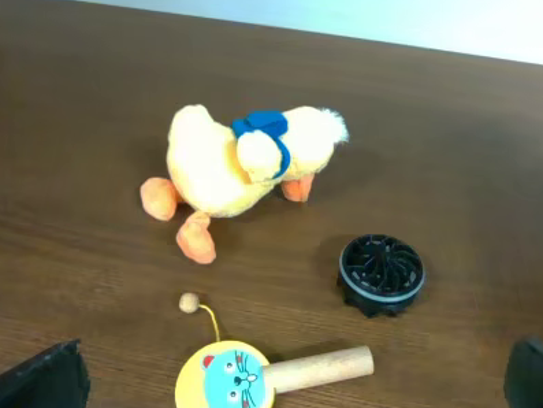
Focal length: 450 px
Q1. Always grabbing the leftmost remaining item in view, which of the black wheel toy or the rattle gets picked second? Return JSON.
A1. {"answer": "the black wheel toy"}

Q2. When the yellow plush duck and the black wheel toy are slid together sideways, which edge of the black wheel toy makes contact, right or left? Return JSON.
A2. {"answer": "left"}

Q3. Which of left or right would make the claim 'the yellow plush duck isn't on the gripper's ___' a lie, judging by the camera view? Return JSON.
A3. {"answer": "left"}

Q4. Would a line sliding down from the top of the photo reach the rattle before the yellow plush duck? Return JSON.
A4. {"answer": "no"}

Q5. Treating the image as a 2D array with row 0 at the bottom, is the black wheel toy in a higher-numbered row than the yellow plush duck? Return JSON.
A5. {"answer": "no"}

